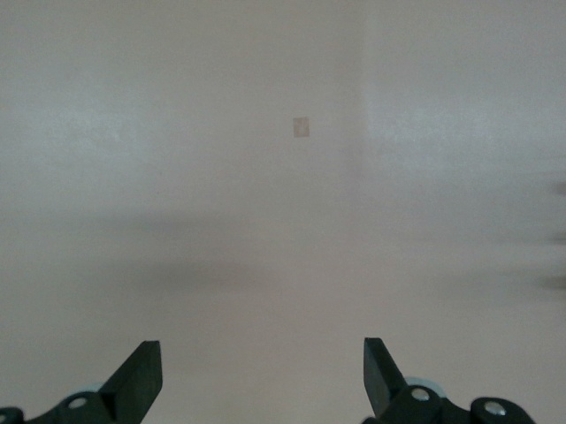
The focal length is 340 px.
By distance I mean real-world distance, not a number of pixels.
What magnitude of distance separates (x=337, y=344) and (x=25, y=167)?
0.59m

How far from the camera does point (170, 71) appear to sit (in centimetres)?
52.7

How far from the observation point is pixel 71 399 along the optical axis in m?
0.10

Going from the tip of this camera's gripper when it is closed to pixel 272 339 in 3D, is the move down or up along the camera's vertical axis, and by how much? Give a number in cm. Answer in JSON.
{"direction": "down", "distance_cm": 14.6}

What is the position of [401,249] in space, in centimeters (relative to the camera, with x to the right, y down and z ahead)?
(18.5, 5.4, 54.9)

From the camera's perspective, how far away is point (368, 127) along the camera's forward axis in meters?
0.53

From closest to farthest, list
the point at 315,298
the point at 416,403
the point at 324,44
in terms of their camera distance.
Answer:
the point at 416,403, the point at 324,44, the point at 315,298

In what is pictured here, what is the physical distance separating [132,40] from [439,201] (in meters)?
0.54

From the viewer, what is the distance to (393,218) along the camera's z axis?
0.54 meters

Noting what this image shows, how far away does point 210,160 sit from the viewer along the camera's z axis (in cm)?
54.2

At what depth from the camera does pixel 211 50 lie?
0.52m

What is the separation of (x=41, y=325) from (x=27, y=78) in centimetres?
41.0

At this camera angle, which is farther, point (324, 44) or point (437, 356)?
point (437, 356)

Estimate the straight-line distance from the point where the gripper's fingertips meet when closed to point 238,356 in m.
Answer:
0.46

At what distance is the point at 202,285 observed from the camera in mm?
567

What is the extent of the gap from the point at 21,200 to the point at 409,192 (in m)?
0.63

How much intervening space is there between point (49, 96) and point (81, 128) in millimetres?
69

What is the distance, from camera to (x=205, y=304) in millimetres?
571

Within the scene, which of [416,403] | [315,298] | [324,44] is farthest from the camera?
[315,298]

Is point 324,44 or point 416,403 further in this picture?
point 324,44

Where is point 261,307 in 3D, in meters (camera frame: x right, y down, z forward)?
(-0.041, 0.153, 0.568)

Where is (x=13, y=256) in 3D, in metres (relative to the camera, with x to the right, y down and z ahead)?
(-0.459, 0.069, 0.573)

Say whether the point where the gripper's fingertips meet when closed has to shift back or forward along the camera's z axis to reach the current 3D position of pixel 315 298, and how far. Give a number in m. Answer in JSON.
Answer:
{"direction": "forward", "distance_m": 0.399}

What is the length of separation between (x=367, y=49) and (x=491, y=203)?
1.005 ft

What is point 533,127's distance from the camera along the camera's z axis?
0.52 meters

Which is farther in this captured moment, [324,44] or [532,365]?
[532,365]

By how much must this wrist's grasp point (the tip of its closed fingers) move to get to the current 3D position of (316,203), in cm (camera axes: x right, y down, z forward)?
(5.8, -8.2, 38.0)
